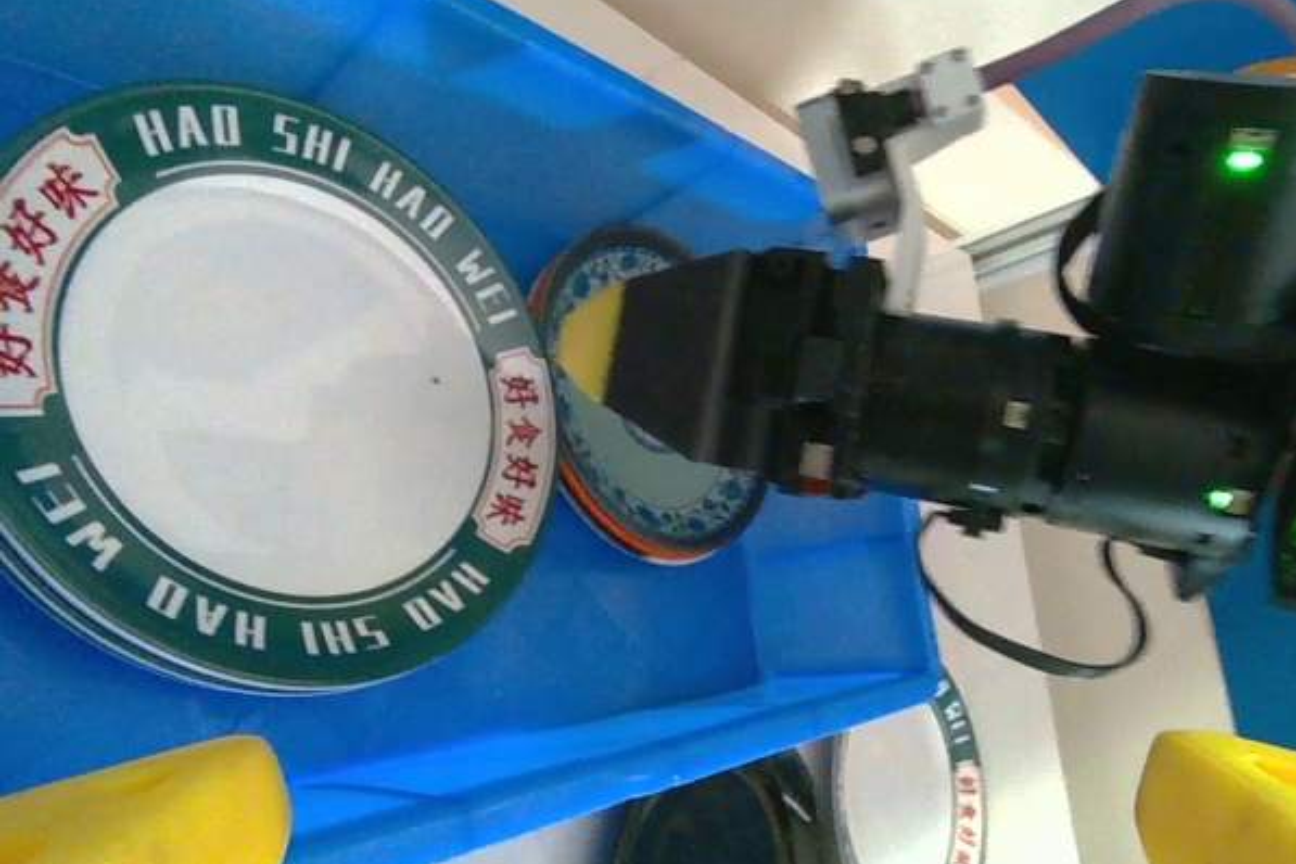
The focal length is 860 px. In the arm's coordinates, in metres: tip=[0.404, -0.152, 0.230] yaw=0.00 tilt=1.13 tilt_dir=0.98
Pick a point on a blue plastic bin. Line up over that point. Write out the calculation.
Blue plastic bin: pixel (630, 678)
Spot straight below the gripper: (146, 801)
Offset right in the image ≈ 0.187 m
Offset up in the image ≈ 0.053 m
Image right, in the arm's axes = (cos(yaw), sin(yaw)) = (cos(0.00), sin(0.00)) = (1.000, 0.000)
Image up, in the arm's axes = (-sin(yaw), cos(yaw)) = (0.000, 1.000)
Move = offset right · image right + offset up · image up = 0.187 · (1.000, 0.000) + 0.053 · (0.000, 1.000) = (0.187, 0.053) m
New position = tip + move = (0.404, -0.152) + (0.187, 0.053) = (0.591, -0.099) m
Distance to move = √(0.187² + 0.053²) = 0.194 m
Lined up to begin with (within 0.02 m)? 0.194 ≥ 0.02, so no
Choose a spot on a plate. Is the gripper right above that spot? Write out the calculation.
Plate: pixel (276, 398)
Spot straight below the gripper: (146, 801)
Offset right in the image ≈ 0.010 m
Offset up in the image ≈ 0.111 m
Image right, in the arm's axes = (cos(yaw), sin(yaw)) = (cos(0.00), sin(0.00)) = (1.000, 0.000)
Image up, in the arm's axes = (-sin(yaw), cos(yaw)) = (0.000, 1.000)
Move = offset right · image right + offset up · image up = 0.010 · (1.000, 0.000) + 0.111 · (0.000, 1.000) = (0.010, 0.111) m
New position = tip + move = (0.404, -0.152) + (0.010, 0.111) = (0.414, -0.041) m
Distance to move = √(0.010² + 0.111²) = 0.111 m
Lined up (within 0.02 m)? 0.111 ≥ 0.02, so no
